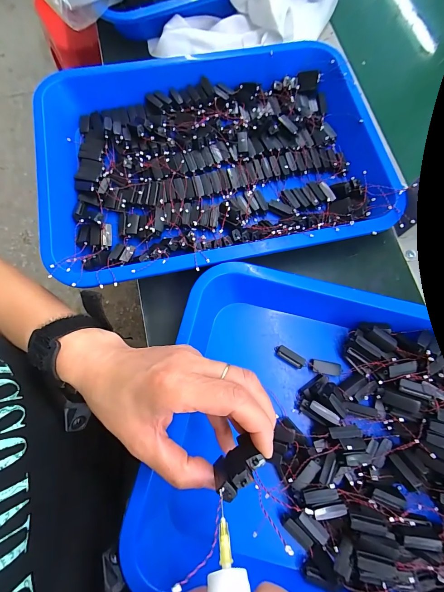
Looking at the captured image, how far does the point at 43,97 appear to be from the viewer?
31.7 centimetres

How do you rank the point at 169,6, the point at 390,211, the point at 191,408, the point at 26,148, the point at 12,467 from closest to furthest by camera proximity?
the point at 191,408, the point at 12,467, the point at 390,211, the point at 169,6, the point at 26,148

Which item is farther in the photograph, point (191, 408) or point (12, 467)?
point (12, 467)

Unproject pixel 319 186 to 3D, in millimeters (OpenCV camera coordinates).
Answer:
(113, -127, 331)

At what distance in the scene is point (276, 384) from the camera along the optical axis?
283 mm

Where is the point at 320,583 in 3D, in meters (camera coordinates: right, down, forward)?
(0.079, 0.232, 0.229)

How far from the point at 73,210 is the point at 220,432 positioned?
0.271 meters

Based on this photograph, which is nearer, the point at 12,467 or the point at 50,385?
the point at 12,467

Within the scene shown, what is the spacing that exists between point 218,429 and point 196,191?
248 millimetres

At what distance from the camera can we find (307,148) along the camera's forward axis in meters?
0.346

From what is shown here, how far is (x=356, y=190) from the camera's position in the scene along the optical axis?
1.032 feet

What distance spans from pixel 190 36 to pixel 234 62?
0.300ft

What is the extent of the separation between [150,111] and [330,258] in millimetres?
276

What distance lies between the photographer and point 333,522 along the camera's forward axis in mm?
241

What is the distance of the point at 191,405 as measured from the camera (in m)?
0.171

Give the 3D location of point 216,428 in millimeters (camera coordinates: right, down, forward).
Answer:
(-4, 101, 217)

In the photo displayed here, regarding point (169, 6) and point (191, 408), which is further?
point (169, 6)

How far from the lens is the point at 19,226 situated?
3.632ft

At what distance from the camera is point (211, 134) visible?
13.29 inches

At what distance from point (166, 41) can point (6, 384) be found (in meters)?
0.452

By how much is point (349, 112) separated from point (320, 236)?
0.567 ft

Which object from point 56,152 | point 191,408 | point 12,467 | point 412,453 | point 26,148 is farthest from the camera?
point 26,148

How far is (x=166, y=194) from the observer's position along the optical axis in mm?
324
